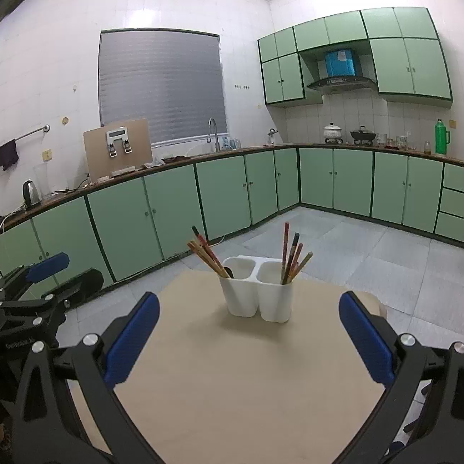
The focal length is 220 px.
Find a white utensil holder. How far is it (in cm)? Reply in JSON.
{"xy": [255, 287], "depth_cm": 41.0}
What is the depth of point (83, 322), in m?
1.073
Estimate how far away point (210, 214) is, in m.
1.847
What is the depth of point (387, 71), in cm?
133.7
